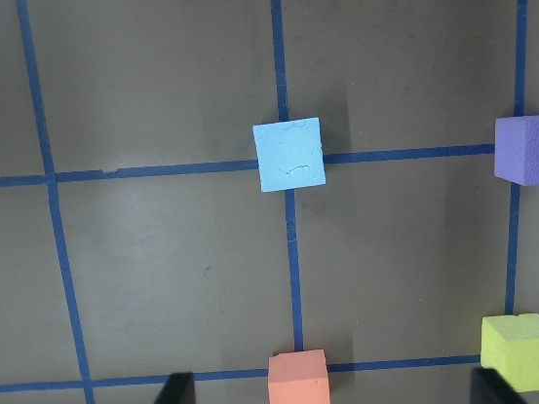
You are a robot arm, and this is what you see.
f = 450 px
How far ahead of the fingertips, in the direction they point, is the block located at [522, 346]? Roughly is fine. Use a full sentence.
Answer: Projected onto the approach axis, the distance from the fingertips to the block located at [522, 346] comes to 28 centimetres.
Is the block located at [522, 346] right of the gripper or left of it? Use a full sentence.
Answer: From the hand's current position, the block located at [522, 346] is to the right.
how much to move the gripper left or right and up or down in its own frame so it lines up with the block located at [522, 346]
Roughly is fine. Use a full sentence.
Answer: Aligning the claw with the block located at [522, 346] in the gripper's own frame takes 21 centimetres right and 10 centimetres down.
